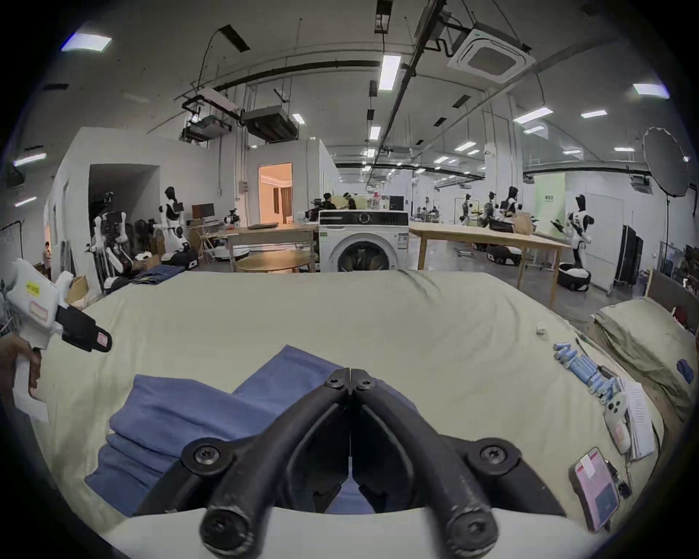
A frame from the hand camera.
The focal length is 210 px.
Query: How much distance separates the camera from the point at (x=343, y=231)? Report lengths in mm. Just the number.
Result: 1296
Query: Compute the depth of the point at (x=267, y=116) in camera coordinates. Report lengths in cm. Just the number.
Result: 377.3
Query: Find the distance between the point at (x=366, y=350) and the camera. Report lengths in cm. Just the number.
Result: 41.0
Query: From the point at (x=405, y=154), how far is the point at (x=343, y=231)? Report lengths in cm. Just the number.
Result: 786.2
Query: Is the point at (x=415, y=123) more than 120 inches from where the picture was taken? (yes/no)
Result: yes
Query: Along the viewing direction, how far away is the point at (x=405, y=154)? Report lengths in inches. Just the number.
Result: 282.3
